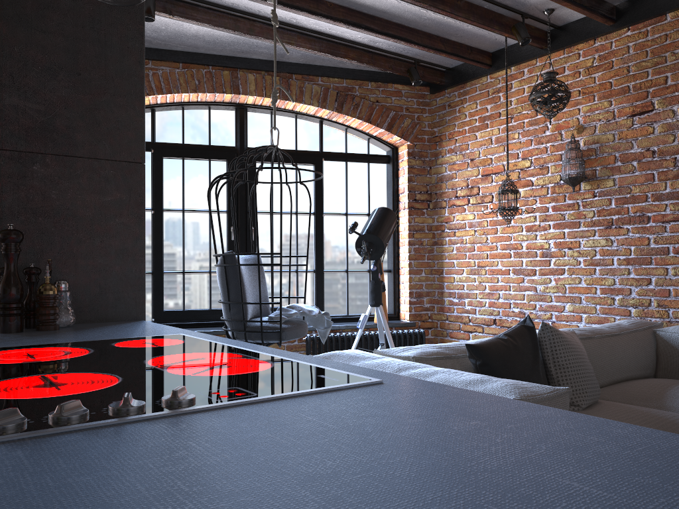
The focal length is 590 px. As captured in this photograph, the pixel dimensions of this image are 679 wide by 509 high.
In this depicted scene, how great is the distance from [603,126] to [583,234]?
0.75 metres

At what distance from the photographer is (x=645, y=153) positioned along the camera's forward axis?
3.77 metres

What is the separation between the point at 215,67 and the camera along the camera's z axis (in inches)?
187

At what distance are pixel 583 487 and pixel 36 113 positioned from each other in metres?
1.76

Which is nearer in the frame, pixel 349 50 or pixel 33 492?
pixel 33 492

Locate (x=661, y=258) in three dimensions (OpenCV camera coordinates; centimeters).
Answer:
(202, 0, 369)

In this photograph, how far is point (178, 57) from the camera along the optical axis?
4627 mm

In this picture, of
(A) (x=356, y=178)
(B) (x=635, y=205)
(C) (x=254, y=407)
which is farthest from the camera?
(A) (x=356, y=178)

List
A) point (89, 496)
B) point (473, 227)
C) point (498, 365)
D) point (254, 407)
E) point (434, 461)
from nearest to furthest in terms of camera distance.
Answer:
point (89, 496) → point (434, 461) → point (254, 407) → point (498, 365) → point (473, 227)

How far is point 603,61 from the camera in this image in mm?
4009

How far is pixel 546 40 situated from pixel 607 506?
449 cm

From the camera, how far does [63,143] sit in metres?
1.74

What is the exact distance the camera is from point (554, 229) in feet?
14.2

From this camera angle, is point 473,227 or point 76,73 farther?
point 473,227

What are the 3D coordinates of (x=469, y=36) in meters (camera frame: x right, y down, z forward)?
(0.97, -1.66, 4.40)

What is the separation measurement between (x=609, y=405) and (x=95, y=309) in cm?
212

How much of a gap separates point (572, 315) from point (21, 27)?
3745 millimetres

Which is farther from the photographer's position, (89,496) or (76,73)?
(76,73)

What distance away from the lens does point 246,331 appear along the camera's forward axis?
3.21 meters

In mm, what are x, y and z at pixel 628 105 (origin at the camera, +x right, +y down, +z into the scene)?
(1900, -1005, 3869)

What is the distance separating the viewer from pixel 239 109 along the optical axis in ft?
16.6

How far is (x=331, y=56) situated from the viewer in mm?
4443

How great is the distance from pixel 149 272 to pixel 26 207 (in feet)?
10.6
